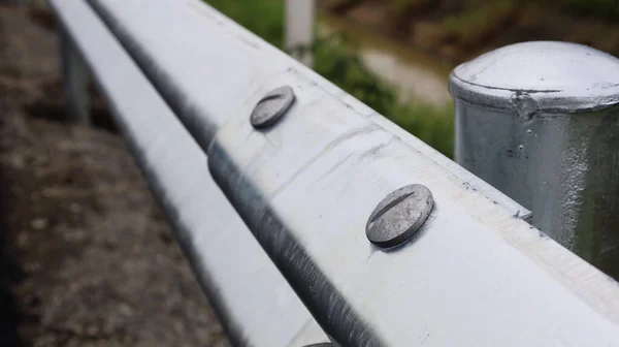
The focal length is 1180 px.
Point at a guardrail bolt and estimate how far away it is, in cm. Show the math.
Pixel: (399, 215)
Opposite edges: (370, 241), (429, 190)
Span in the image = sqrt((429 - 370)**2 + (241 - 190)**2) = 78 px
Physical span ~ 3.4 cm
Distance = focal length * physical span / span in the image = 1180 * 3.4 / 78 = 51.4 cm
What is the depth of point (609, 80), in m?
0.612
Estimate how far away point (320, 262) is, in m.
0.549
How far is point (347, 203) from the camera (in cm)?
55.6
